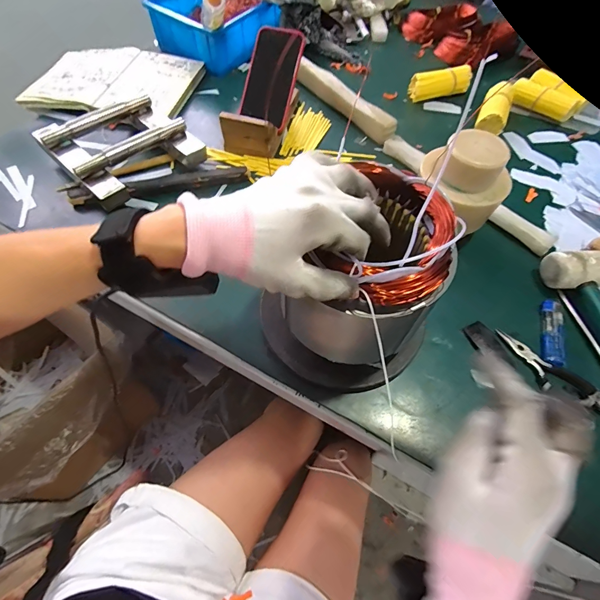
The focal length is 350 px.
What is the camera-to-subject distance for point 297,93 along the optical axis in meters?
0.66

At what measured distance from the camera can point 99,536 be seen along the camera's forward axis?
17.76 inches

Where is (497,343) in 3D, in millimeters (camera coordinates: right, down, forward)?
(235, 52, 416)

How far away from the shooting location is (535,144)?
0.62 meters

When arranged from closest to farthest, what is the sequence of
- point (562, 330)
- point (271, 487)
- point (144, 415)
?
point (562, 330), point (271, 487), point (144, 415)

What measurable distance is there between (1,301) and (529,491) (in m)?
0.34

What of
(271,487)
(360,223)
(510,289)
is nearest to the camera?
(360,223)

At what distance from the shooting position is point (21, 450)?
2.097 ft

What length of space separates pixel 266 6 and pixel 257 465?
862 millimetres

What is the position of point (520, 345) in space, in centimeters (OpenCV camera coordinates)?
(26.0, 5.3, 41.2)

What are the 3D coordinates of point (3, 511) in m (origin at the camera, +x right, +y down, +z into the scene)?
(-0.761, 0.543, 0.897)

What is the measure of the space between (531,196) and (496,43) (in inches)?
17.92

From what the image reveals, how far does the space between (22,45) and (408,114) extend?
1.36m

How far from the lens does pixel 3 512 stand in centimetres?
89.7

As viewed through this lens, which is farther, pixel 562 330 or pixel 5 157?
pixel 5 157

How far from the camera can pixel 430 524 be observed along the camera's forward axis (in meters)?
0.21

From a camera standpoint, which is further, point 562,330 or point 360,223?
point 562,330

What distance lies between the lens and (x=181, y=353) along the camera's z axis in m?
1.10

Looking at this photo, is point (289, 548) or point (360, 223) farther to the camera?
point (289, 548)

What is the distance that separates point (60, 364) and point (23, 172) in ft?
2.01

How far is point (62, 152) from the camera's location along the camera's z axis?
1.698ft

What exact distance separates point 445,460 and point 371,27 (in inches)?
36.87

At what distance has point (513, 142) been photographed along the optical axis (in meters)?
0.62
